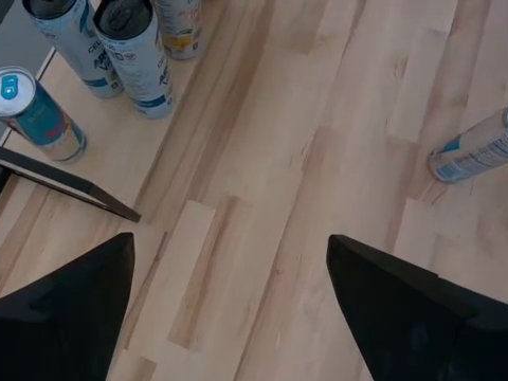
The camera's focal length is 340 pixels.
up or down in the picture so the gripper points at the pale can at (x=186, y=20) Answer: Up
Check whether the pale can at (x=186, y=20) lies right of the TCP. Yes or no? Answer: No
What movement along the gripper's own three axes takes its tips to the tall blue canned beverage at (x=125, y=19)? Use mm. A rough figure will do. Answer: Left 84 mm, up 98 mm, forward 238 mm
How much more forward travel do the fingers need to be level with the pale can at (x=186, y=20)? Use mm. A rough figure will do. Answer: Approx. 347 mm
